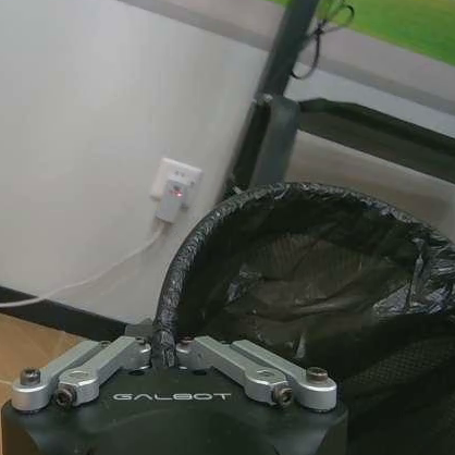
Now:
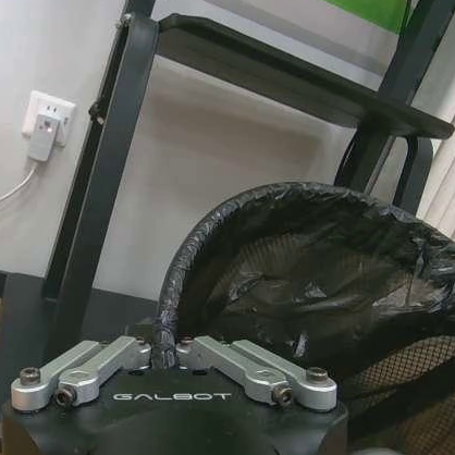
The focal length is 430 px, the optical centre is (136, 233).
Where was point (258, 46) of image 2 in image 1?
[405, 126]
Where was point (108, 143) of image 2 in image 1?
hidden
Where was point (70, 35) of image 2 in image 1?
[200, 108]
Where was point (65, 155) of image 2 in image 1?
[189, 216]
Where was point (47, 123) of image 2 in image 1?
[176, 188]
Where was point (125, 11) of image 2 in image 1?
[262, 91]
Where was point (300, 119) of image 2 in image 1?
[428, 183]
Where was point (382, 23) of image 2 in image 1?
out of view
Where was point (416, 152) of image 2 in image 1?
out of view
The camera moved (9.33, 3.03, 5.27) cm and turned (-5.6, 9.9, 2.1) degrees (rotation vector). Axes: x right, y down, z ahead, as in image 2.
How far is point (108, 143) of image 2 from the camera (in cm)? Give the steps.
Match in image 1: hidden, so can't triangulate
Depth by eye: about 58.0 cm
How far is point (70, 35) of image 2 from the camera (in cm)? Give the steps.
Match in image 1: (200, 108)
Lens distortion: small
Corrected for the turn = (200, 108) rotated by (5.6, -9.9, -2.1) degrees = (121, 61)
Parallax in x = 121 - 70 = 51 px
Pixels from centre = 121 - 136 = -15 px
Depth = (focal length * move right - pixels from centre * move ahead) / parallax = (430 * 9.33 - (-15) * 5.27) / 51 = (4011.9 - (-79.05)) / 51 = 4090.95 / 51 = 80.2 cm
